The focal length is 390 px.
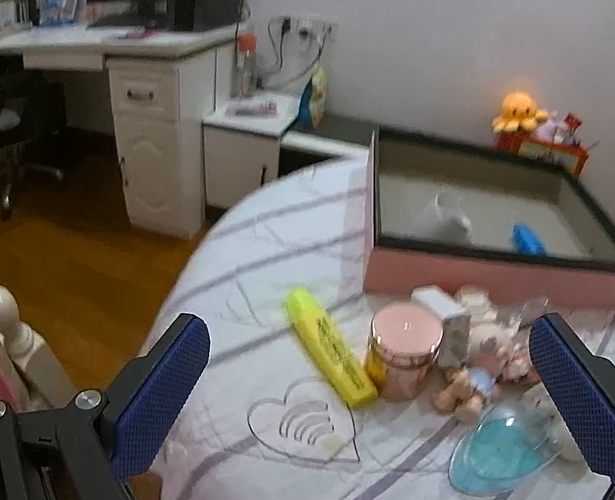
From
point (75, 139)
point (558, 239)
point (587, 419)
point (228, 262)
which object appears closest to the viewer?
point (587, 419)

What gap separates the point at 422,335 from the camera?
22.3cm

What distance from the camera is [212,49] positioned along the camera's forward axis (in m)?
1.182

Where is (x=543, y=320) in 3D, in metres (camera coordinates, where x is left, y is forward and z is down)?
(-0.066, 0.094, 0.022)

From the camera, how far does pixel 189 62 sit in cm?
108.5

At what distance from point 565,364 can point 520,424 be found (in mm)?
183

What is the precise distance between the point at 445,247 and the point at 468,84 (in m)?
1.312

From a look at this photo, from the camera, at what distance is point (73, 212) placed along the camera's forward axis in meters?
1.486

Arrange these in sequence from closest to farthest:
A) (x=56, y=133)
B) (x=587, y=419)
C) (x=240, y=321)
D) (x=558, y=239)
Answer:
(x=587, y=419) < (x=240, y=321) < (x=558, y=239) < (x=56, y=133)

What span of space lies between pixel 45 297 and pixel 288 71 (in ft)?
4.189

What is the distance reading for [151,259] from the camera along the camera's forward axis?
134.7 centimetres

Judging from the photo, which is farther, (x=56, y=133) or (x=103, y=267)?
(x=56, y=133)

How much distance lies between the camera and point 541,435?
208 millimetres

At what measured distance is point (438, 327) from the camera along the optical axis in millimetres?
227

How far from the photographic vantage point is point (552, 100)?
1.237m

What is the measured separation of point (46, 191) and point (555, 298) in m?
2.009

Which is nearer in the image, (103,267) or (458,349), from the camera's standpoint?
(458,349)

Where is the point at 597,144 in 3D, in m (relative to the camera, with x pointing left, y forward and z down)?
(-1.235, 1.272, -0.426)

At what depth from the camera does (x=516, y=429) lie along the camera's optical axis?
0.701ft

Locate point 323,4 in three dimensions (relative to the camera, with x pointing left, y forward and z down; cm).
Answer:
(-3.2, 127.8, -93.8)

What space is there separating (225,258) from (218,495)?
7.83 inches

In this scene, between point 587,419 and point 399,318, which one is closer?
point 587,419

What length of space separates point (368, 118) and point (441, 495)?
1.506 m
